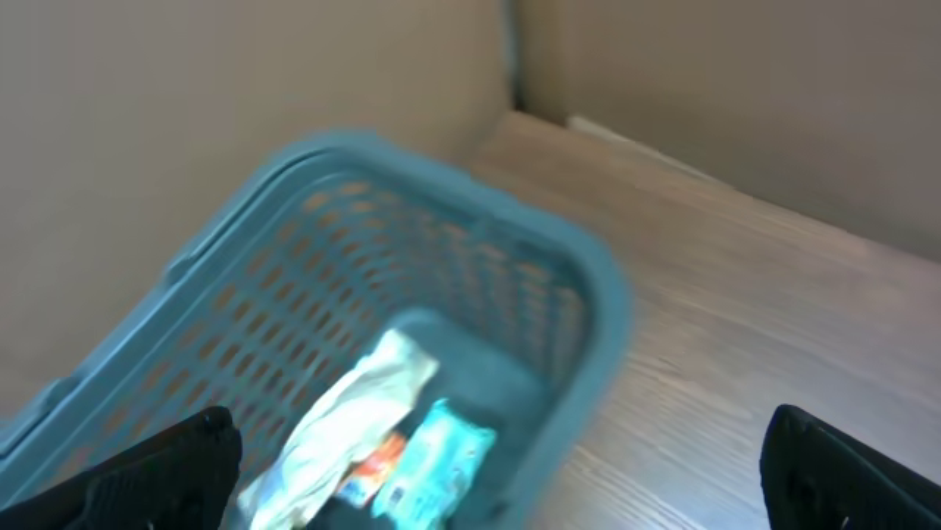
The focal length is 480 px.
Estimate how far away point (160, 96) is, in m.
0.385
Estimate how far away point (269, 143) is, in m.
0.485
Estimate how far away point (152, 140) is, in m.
0.395
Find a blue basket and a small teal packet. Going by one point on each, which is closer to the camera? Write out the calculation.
Blue basket: at (581, 273), depth ≈ 28.4 cm
Small teal packet: at (441, 454), depth ≈ 46.2 cm
Depths: 28.4 < 46.2
Closer to the camera: blue basket
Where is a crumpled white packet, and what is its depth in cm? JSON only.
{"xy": [353, 420], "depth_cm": 43.6}
